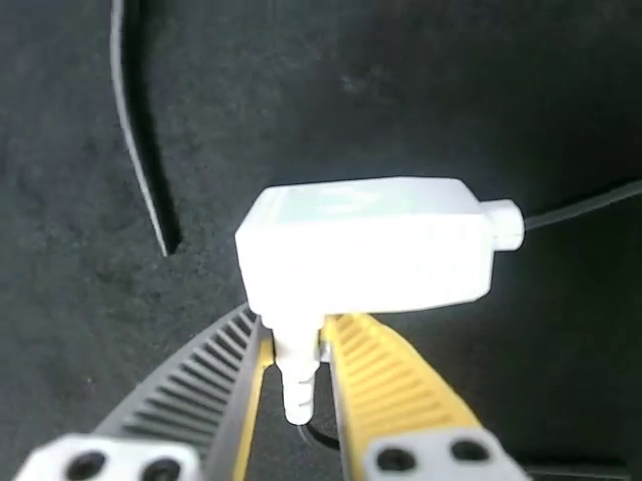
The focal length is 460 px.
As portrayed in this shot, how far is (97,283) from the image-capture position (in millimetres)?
123

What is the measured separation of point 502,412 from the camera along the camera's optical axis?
147mm

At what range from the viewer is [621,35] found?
97 mm

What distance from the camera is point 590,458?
0.515 feet

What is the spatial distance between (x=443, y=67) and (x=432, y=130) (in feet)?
0.05

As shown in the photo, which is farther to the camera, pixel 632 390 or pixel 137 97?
pixel 632 390

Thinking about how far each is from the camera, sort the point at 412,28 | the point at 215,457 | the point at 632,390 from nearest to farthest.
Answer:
the point at 215,457
the point at 412,28
the point at 632,390

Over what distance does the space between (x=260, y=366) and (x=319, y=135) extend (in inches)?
2.21

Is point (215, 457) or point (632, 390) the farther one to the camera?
point (632, 390)

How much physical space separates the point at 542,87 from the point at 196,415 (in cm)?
10.0

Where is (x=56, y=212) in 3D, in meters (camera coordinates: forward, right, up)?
(0.114, -0.063, 0.005)

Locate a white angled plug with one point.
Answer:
(366, 246)

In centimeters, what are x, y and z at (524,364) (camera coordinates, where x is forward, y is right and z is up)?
(13.8, 6.4, -3.9)

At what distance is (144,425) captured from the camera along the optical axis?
0.08 metres

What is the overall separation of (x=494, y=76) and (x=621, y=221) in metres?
0.05

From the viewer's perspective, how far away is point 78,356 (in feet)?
0.44

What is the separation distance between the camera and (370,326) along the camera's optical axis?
11.2 cm

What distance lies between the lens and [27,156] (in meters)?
0.11
